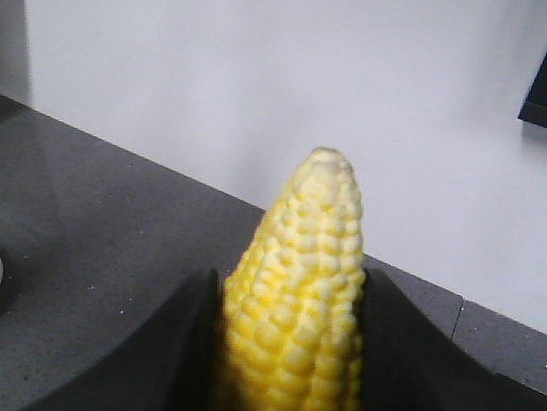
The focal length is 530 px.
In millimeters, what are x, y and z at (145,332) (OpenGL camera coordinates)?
(-21, -21, -90)

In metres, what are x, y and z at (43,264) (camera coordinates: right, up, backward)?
(-0.308, -0.078, -0.723)

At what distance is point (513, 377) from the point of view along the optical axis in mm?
642

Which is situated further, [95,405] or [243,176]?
[243,176]

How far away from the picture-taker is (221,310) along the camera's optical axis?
0.115 m

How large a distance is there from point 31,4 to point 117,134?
9.95 inches

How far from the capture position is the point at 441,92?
62.5 centimetres

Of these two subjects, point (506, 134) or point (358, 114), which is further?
point (358, 114)

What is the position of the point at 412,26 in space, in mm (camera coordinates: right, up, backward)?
(161, 209, -600)

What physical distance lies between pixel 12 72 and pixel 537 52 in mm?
898

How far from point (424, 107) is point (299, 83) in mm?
172

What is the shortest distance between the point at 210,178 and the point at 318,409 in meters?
0.802

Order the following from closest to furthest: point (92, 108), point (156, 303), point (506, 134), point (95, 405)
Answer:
point (95, 405) → point (506, 134) → point (156, 303) → point (92, 108)

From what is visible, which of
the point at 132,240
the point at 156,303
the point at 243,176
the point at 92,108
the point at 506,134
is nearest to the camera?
the point at 506,134

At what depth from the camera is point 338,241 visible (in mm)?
108

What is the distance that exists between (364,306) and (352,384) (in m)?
0.016

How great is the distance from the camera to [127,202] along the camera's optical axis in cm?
84.6

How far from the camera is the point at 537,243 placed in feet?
2.166

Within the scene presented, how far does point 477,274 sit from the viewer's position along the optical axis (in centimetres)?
72.4

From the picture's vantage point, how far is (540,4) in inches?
20.89

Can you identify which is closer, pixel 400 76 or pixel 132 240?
pixel 400 76

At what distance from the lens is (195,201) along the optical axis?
2.836 feet
